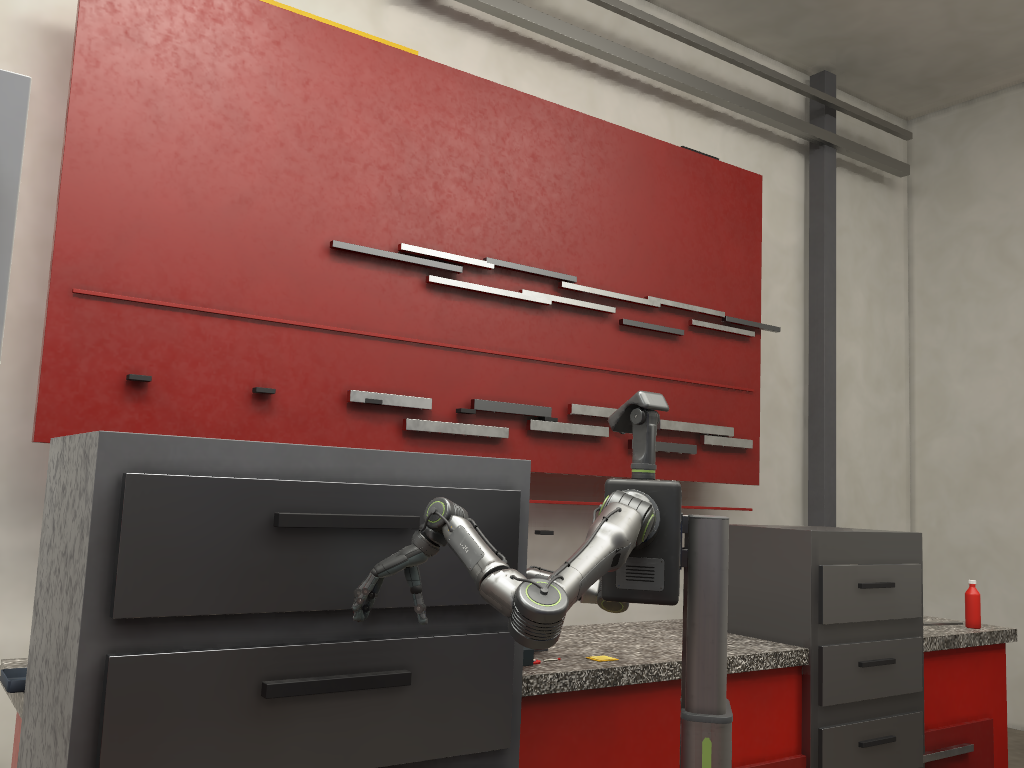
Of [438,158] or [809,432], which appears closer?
[438,158]

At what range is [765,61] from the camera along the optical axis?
638.0 centimetres

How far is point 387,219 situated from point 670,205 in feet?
5.925

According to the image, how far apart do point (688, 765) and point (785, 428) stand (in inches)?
170.72

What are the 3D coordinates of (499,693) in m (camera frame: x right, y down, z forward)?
(-0.031, 0.759, 2.242)

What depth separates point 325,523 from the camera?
6.509ft

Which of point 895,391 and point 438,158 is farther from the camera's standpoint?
point 895,391

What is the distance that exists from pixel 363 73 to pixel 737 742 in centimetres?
315.2

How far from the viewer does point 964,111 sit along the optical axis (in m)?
6.955

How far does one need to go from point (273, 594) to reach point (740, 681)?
1968 mm

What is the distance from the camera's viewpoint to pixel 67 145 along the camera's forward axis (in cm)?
336.4

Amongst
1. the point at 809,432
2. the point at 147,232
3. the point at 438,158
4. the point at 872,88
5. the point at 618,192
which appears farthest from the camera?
the point at 872,88

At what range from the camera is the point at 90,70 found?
11.250 ft

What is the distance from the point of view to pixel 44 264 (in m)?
3.668

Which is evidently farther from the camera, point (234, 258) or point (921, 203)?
point (921, 203)

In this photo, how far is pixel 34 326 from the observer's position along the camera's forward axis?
3.631 metres

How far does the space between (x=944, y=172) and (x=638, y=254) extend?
3476 mm

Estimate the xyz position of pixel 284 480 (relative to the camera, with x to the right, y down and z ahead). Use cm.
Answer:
(-49.0, 20.8, 197.0)

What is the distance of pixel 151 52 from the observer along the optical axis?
3.563 metres

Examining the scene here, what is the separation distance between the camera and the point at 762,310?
616.7 cm

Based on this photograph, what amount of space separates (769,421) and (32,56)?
467.1 cm

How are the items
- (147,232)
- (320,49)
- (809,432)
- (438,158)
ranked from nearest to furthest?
(147,232) → (320,49) → (438,158) → (809,432)

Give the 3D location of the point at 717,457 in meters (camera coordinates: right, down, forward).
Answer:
(1.172, 0.419, 5.214)
